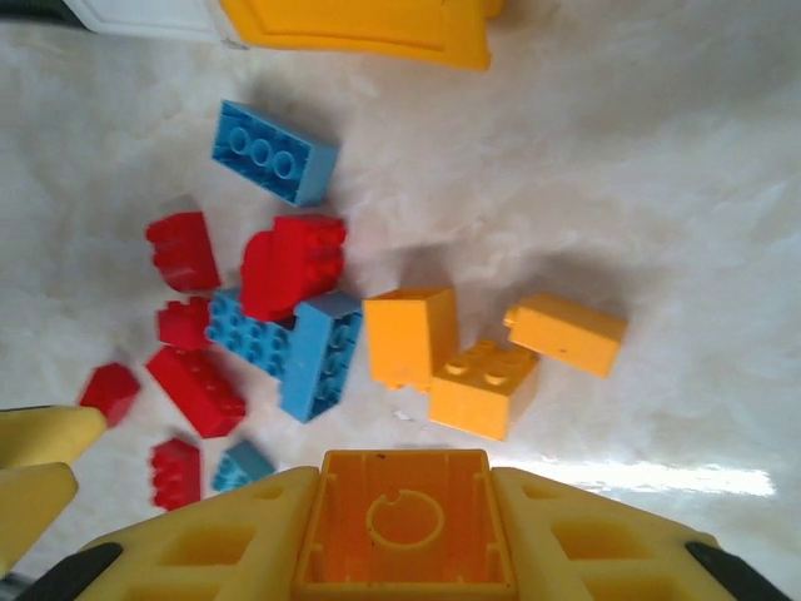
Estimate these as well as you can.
Looking at the picture, what's the actual width of the red lego at pixel (188, 376)? Measure in inches.
1.2
I'm wondering how far the red lego at pixel (188, 376) is from the blue lego at pixel (288, 162). Measure in inches.
5.8
Tell me how long the red lego at pixel (188, 376) is, end to end. Measure in inches.
2.6
